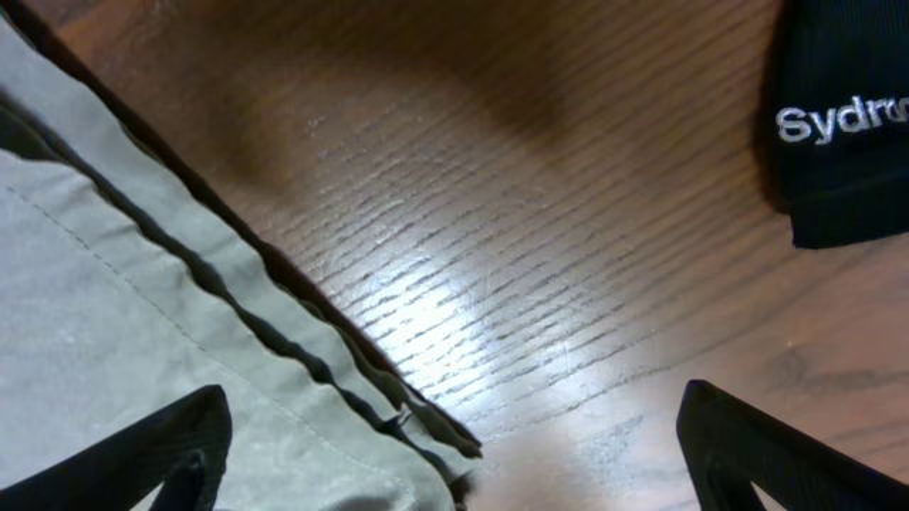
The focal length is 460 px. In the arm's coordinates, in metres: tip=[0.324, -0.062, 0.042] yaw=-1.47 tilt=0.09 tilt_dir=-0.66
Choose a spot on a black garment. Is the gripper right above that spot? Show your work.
Black garment: pixel (838, 115)
Where the gripper would land: (440, 301)
Offset right in the picture ≈ 0.104 m
Offset up in the picture ≈ 0.058 m
Picture right, in the arm's axes = (cos(yaw), sin(yaw)) = (cos(-1.47), sin(-1.47)) = (0.101, -0.995)
Picture up, in the arm's axes = (-sin(yaw), cos(yaw)) = (0.995, 0.101)
Move = offset right * picture right + offset up * picture up = 0.104 * (0.101, -0.995) + 0.058 * (0.995, 0.101) = (0.068, -0.098) m
Goal = tip + move = (0.324, -0.062) + (0.068, -0.098) = (0.392, -0.160) m
Distance to move = sqrt(0.068^2 + (-0.098)^2) = 0.119 m
Lined up (within 0.02 m)? 0.119 >= 0.02, so no
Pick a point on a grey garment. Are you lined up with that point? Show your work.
Grey garment: pixel (51, 104)
Where the gripper would land: (440, 301)
Offset right in the picture ≈ -0.102 m
Offset up in the picture ≈ 0.060 m
Picture right, in the arm's axes = (cos(yaw), sin(yaw)) = (cos(-1.47), sin(-1.47)) = (0.101, -0.995)
Picture up, in the arm's axes = (-sin(yaw), cos(yaw)) = (0.995, 0.101)
Move = offset right * picture right + offset up * picture up = -0.102 * (0.101, -0.995) + 0.060 * (0.995, 0.101) = (0.049, 0.108) m
Goal = tip + move = (0.324, -0.062) + (0.049, 0.108) = (0.373, 0.046) m
Distance to move = sqrt(0.049^2 + 0.108^2) = 0.119 m
Lined up (within 0.02 m)? 0.119 >= 0.02, so no
